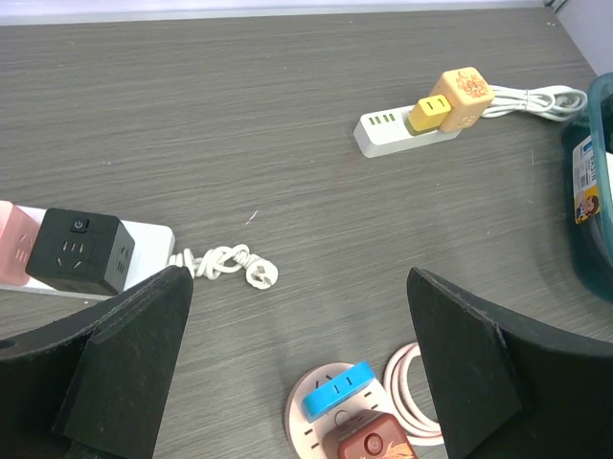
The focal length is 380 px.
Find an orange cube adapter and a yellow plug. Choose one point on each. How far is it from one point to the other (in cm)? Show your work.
Orange cube adapter: pixel (461, 94), depth ≈ 45.5 cm
Yellow plug: pixel (431, 113), depth ≈ 45.7 cm
Gap across the image ≈ 4.3 cm
Depth gap = 45.7 - 45.5 = 0.2 cm
Total distance = √(gap across the image² + depth gap²) = √(4.3² + 0.2²) = 4.3 cm
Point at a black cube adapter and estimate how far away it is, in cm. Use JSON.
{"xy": [81, 251], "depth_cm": 30.3}
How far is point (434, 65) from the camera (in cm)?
60.2
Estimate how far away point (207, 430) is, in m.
0.35
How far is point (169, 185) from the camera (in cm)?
43.5
